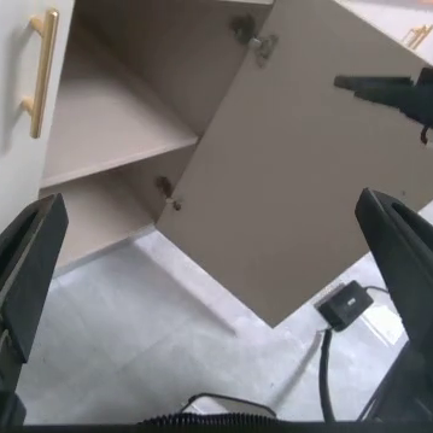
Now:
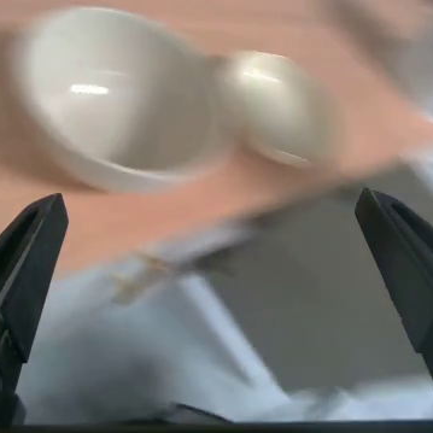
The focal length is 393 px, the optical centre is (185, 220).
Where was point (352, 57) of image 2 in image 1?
out of view
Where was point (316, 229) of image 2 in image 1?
[246, 111]
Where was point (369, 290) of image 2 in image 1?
[310, 152]
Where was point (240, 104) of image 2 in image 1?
out of view
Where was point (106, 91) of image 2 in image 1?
out of view
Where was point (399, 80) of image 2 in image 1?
out of view
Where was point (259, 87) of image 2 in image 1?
out of view
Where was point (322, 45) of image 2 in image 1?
out of view
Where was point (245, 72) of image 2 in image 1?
out of view
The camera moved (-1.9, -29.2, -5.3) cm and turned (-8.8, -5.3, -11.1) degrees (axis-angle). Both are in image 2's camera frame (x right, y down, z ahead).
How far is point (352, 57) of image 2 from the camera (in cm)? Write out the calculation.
Same point in image 1: out of view, so can't triangulate
Depth by eye ≈ 57.2 cm
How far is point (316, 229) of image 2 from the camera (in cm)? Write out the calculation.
Same point in image 1: (246, 111)
Lens distortion: small
Without the rotation = (246, 111) rotated by (8.8, 5.3, 11.1) degrees = (316, 59)
Parallax in y = 59 - 229 = -170 px
Pixels from centre = 59 - 220 = -161 px
Depth = (focal length * move down - pixels from centre * move ahead) / parallax = (393 * (-29.2) - (-161) * (-5.3)) / (-170) = (-11475.6 - 853.3) / (-170) = -12328.9 / (-170) = 72.5 cm
